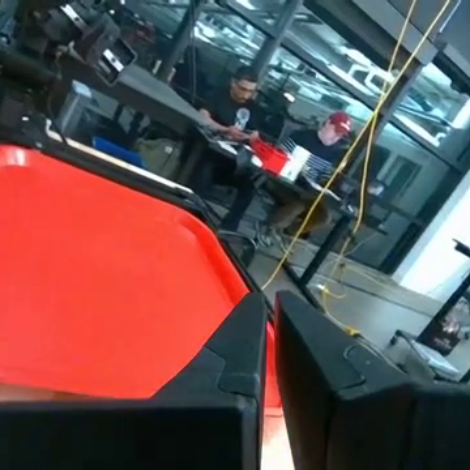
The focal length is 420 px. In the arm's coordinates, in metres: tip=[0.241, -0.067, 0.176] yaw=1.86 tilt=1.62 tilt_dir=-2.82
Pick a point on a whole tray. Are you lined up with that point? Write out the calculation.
Whole tray: at (73, 282)
Where the gripper would land if lowered straight down: below the image
Offset right in the image ≈ -0.092 m
Offset up in the image ≈ 0.295 m
Image right, in the arm's axes = (cos(yaw), sin(yaw)) = (cos(1.86), sin(1.86)) = (-0.285, 0.958)
Image up, in the arm's axes = (-sin(yaw), cos(yaw)) = (-0.958, -0.285)
Move = offset right × image right + offset up × image up = -0.092 × (-0.285, 0.958) + 0.295 × (-0.958, -0.285) = (-0.256, -0.172) m
Goal = tip + move = (0.241, -0.067) + (-0.256, -0.172) = (-0.015, -0.239) m
Length of the move = √((-0.256)² + (-0.172)²) = 0.308 m
Lined up (within 0.02 m)? 0.308 ≥ 0.02, so no
